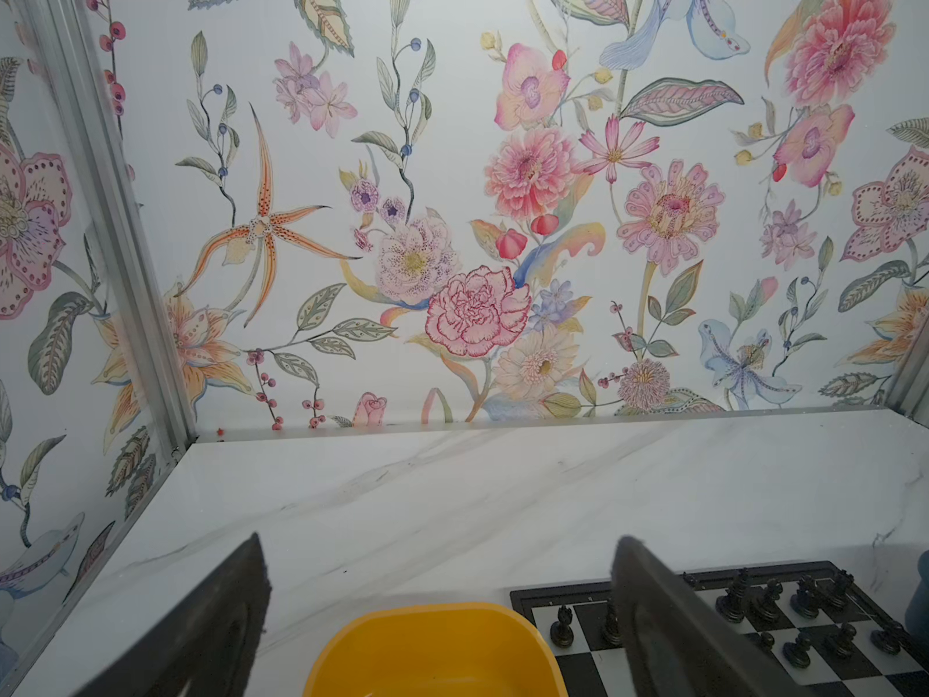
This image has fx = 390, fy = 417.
Someone meant to say 'the right one' of the tiny black pawn seen at (804, 603) and the small black pawn seen at (560, 628), as the camera sees them, but said 'the left one' by mistake. Which did they intend, the small black pawn seen at (560, 628) or the tiny black pawn seen at (804, 603)? -> The tiny black pawn
To shrink the gap between the tiny black pawn seen at (804, 603) and the small black pawn seen at (560, 628), which way in the picture should the tiny black pawn seen at (804, 603) be slid, right or left? -> Left
